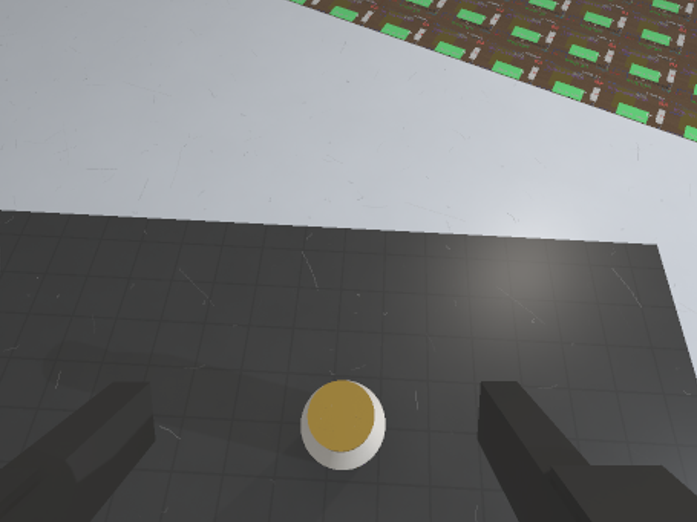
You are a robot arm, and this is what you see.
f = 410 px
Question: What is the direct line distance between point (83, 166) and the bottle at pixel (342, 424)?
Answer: About 38.8 cm

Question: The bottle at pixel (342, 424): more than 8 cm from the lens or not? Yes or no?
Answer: Yes

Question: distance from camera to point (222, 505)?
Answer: About 27.9 cm

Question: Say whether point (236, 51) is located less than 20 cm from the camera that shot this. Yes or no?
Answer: No

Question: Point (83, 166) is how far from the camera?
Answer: About 41.6 cm

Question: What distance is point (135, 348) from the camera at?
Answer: About 33.0 cm

